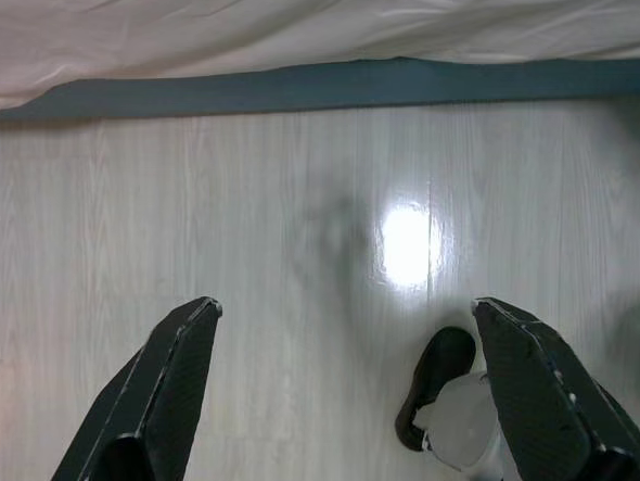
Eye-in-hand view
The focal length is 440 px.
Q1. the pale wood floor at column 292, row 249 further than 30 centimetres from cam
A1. yes

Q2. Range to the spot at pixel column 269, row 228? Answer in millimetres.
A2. It's 697 millimetres away.

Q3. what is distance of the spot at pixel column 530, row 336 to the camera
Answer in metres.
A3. 0.087 metres or so.

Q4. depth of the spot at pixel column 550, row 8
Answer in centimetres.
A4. 35.1 centimetres or so.

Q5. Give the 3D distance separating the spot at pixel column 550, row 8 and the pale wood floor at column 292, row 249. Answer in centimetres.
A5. Estimated: 45.7 centimetres.

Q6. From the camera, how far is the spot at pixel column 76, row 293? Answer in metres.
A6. About 0.741 metres from the camera.

